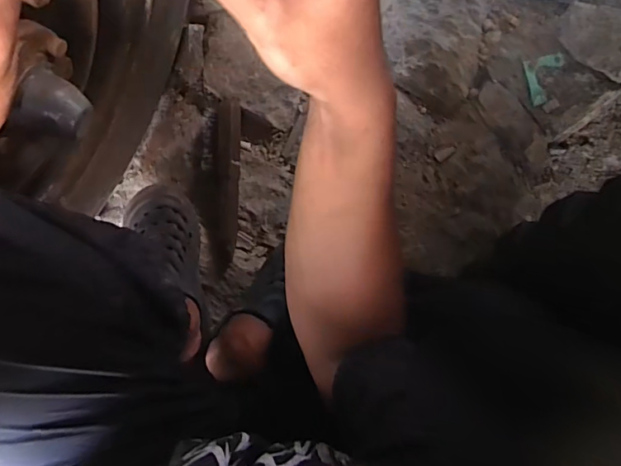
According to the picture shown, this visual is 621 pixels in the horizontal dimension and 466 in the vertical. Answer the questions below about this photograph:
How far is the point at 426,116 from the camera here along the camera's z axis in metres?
0.757

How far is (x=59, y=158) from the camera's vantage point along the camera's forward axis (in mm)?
565

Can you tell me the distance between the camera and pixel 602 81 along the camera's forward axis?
737 mm

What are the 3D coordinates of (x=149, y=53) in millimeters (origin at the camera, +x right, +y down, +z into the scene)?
(-212, -237, 634)

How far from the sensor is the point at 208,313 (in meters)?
0.753

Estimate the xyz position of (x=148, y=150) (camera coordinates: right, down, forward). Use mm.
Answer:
(-254, -129, 751)

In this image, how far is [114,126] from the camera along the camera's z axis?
63.8cm

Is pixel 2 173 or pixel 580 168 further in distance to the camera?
pixel 580 168

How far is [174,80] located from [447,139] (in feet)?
1.453

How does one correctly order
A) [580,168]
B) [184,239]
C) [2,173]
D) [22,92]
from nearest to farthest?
[22,92] → [2,173] → [184,239] → [580,168]

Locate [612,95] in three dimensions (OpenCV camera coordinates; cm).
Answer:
(46.4, -21.1, 73.7)

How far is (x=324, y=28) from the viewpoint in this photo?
21.4 cm

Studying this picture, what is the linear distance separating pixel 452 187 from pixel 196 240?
15.89 inches

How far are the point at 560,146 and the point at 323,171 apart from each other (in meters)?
0.606

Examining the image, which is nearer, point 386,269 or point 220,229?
point 386,269

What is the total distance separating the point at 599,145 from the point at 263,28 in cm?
72.0

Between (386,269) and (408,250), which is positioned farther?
(408,250)

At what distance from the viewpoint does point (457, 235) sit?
0.759 metres

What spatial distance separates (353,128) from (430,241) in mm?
530

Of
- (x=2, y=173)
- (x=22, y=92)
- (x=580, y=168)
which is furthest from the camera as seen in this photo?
(x=580, y=168)

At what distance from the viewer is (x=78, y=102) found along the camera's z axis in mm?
404

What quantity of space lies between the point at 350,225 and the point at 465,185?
1.625 feet

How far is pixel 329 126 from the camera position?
270 mm
